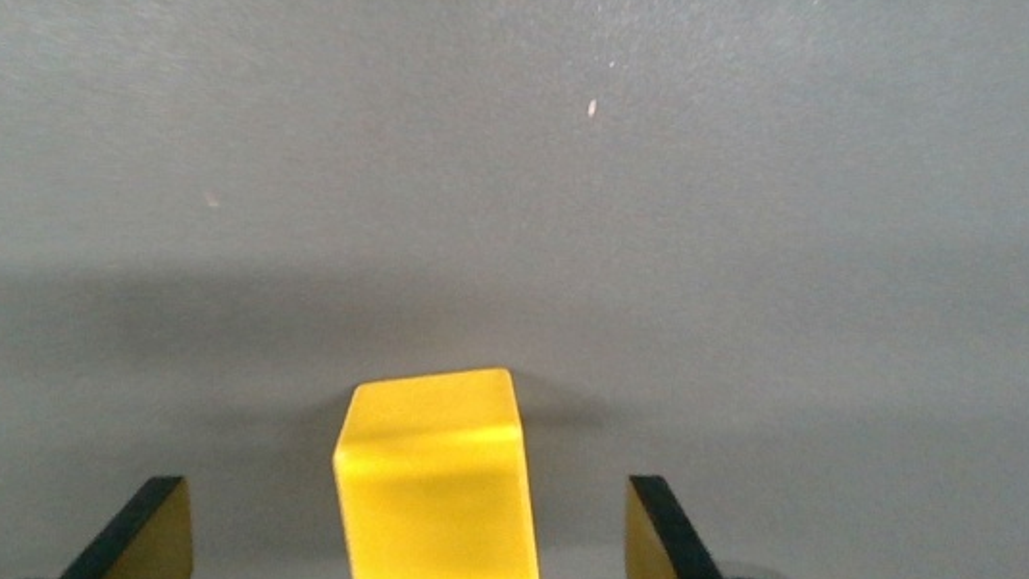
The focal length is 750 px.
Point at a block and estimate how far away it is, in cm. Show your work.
Pixel: (431, 491)
Edges: (339, 503), (528, 481)
Size in pixels = sqrt((528 - 339)**2 + (503 - 481)**2) = 190 px
Physical size ~ 4.9 cm
Depth = focal length * physical size / size in pixels = 750 * 4.9 / 190 = 19.3 cm
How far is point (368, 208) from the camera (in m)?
0.23
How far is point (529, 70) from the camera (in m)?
0.23
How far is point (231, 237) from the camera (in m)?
0.23
